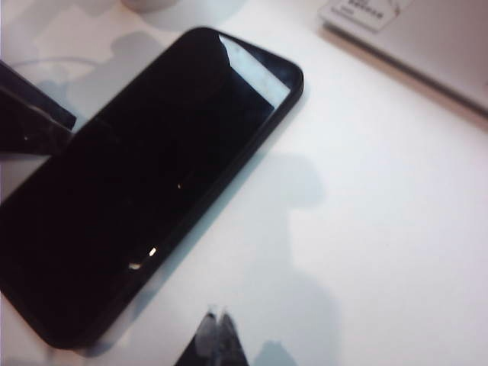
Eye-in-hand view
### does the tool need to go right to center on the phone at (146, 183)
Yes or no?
no

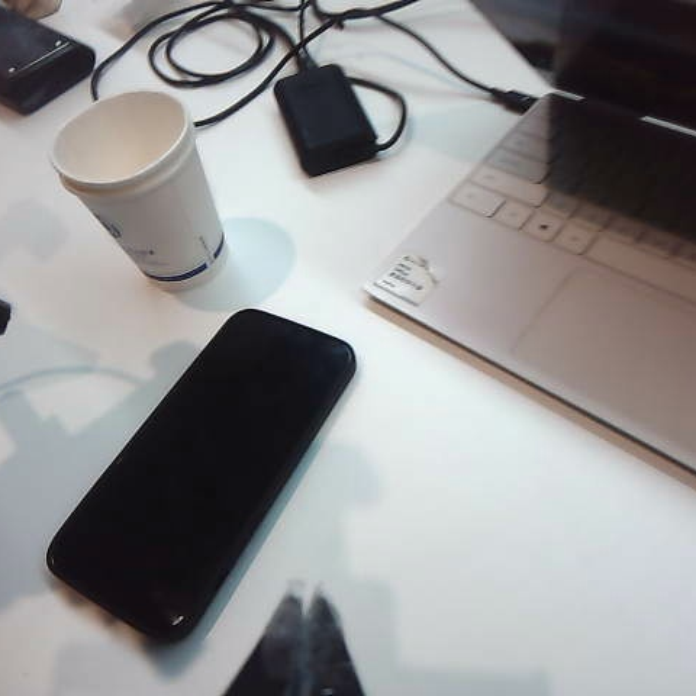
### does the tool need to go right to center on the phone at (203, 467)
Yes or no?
no

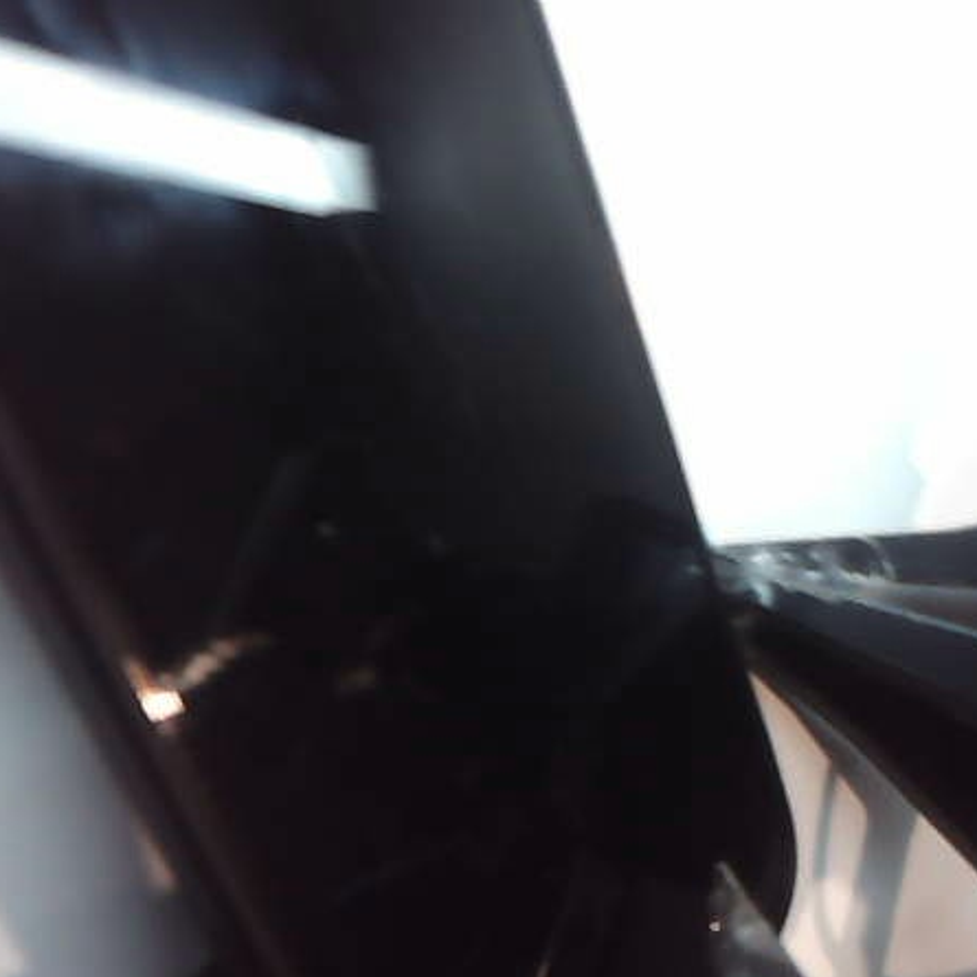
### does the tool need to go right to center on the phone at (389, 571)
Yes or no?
no

